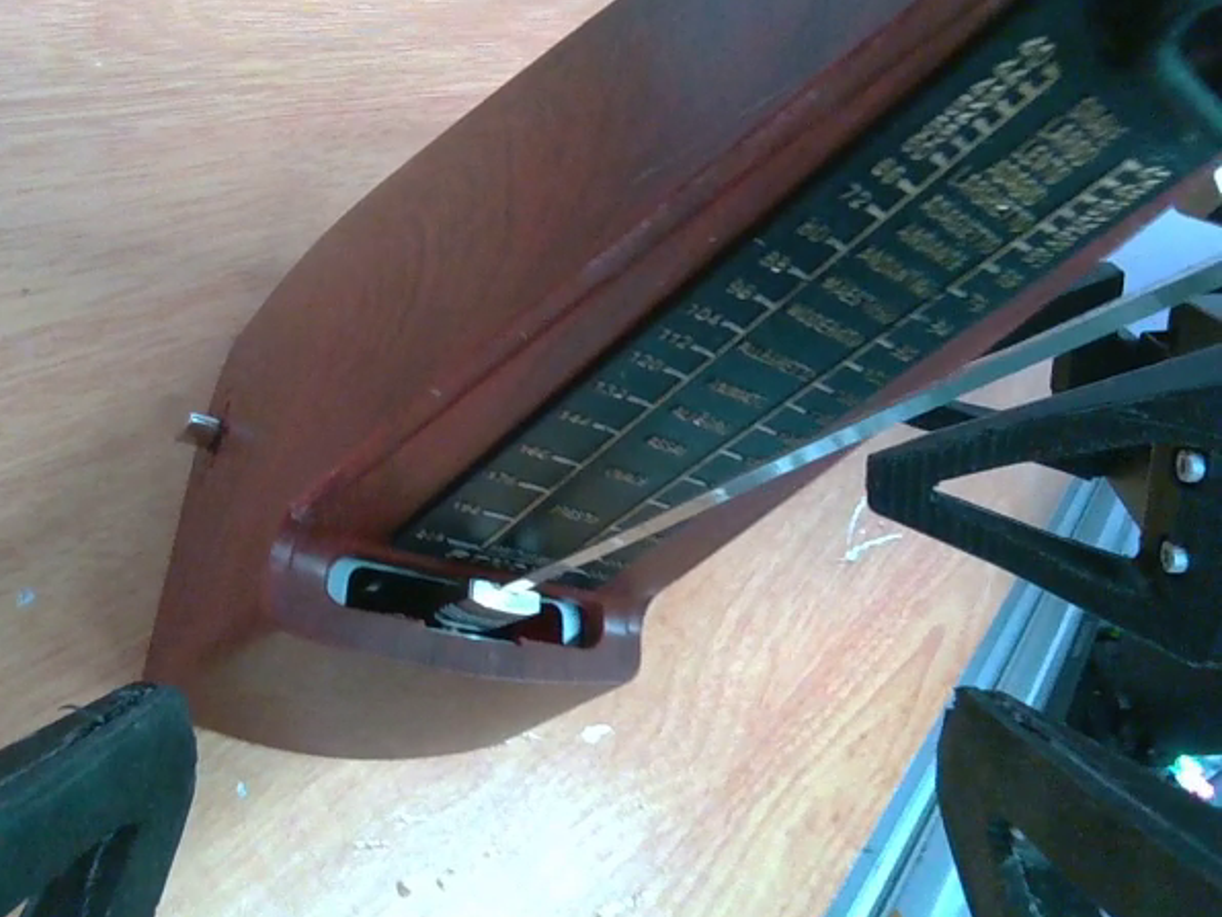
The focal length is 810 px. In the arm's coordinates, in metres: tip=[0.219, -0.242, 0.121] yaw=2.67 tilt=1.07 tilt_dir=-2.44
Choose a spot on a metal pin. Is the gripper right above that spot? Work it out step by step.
Metal pin: at (204, 429)
Where the gripper would land: (272, 796)
Gap right in the image ~ -0.035 m
Gap up in the image ~ 0.075 m
Image right, in the arm's axes = (cos(yaw), sin(yaw)) = (cos(2.67), sin(2.67)) = (-0.891, 0.454)
Image up, in the arm's axes = (-sin(yaw), cos(yaw)) = (-0.454, -0.891)
Move = gap right * image right + gap up * image up = -0.035 * (-0.891, 0.454) + 0.075 * (-0.454, -0.891) = (-0.003, -0.083) m
New position = tip + move = (0.219, -0.242) + (-0.003, -0.083) = (0.216, -0.325) m
Distance to move = sqrt((-0.003)**2 + (-0.083)**2) = 0.083 m
Lined up (within 0.02 m)? 0.083 >= 0.02, so no
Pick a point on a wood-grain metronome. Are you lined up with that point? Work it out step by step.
Wood-grain metronome: at (778, 193)
Where the gripper would land: (272, 796)
Gap right in the image ~ -0.007 m (measured parallel to the ground, though from here the point appears right of the landing spot)
Gap up in the image ~ 0.046 m
Image right, in the arm's axes = (cos(yaw), sin(yaw)) = (cos(2.67), sin(2.67)) = (-0.891, 0.454)
Image up, in the arm's axes = (-sin(yaw), cos(yaw)) = (-0.454, -0.891)
Move = gap right * image right + gap up * image up = -0.007 * (-0.891, 0.454) + 0.046 * (-0.454, -0.891) = (-0.015, -0.044) m
New position = tip + move = (0.219, -0.242) + (-0.015, -0.044) = (0.204, -0.286) m
Distance to move = sqrt((-0.015)**2 + (-0.044)**2) = 0.046 m
Lined up (within 0.02 m)? 0.046 >= 0.02, so no
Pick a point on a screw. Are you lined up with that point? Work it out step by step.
Screw: at (1192, 466)
Where the gripper would land: (272, 796)
Gap right in the image ~ 0.133 m
Gap up in the image ~ 0.061 m
Image right, in the arm's axes = (cos(yaw), sin(yaw)) = (cos(2.67), sin(2.67)) = (-0.891, 0.454)
Image up, in the arm's axes = (-sin(yaw), cos(yaw)) = (-0.454, -0.891)
Move = gap right * image right + gap up * image up = 0.133 * (-0.891, 0.454) + 0.061 * (-0.454, -0.891) = (-0.146, 0.006) m
New position = tip + move = (0.219, -0.242) + (-0.146, 0.006) = (0.073, -0.236) m
Distance to move = sqrt((-0.146)**2 + 0.006**2) = 0.146 m
Lined up (within 0.02 m)? 0.146 >= 0.02, so no
